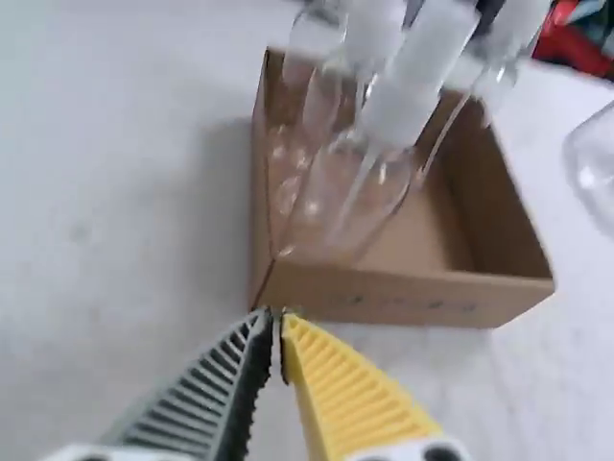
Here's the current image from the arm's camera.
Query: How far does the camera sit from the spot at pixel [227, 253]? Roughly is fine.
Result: 24 cm.
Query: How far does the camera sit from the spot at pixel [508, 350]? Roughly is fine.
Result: 26 cm.
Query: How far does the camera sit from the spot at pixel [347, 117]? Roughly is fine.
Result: 22 cm.
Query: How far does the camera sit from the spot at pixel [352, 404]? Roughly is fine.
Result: 9 cm.
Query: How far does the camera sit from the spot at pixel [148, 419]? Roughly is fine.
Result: 8 cm.
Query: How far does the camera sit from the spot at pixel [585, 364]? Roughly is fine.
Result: 27 cm.
